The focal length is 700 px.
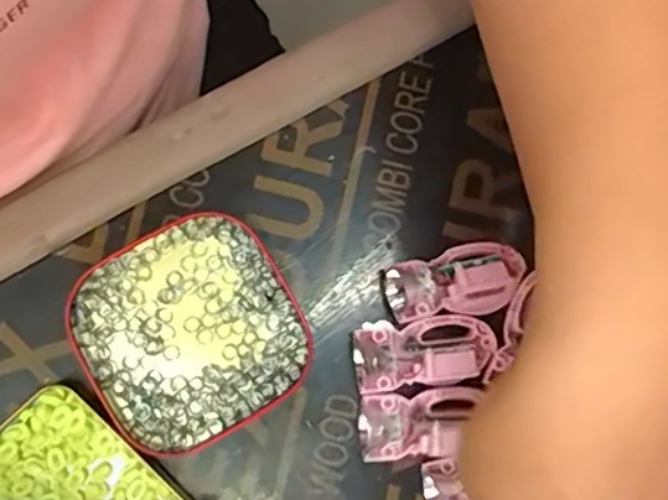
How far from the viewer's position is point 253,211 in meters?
0.354

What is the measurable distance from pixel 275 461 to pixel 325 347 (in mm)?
60

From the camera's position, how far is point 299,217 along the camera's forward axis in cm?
35.5

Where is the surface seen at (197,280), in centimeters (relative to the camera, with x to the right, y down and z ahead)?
(-6.7, 1.5, 34.7)

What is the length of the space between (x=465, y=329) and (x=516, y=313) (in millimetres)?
26

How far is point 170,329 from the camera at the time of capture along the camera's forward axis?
34.2cm

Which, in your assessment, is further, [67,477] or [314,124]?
[314,124]

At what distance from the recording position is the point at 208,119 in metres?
0.349

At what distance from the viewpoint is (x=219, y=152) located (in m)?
0.352

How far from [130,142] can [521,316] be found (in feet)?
0.685

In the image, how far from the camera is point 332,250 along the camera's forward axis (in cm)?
35.4

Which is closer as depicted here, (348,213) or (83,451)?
(83,451)

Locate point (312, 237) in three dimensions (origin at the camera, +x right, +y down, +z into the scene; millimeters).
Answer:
(-11, -7, 354)

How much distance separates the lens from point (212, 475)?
13.28 inches

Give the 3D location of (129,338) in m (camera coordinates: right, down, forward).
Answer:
(-0.098, 0.043, 0.338)

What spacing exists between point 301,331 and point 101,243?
0.108 meters

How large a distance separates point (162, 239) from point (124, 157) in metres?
0.044

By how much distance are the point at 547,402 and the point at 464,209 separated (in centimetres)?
16.0

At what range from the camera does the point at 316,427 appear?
0.342 m

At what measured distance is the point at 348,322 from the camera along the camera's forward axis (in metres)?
0.351
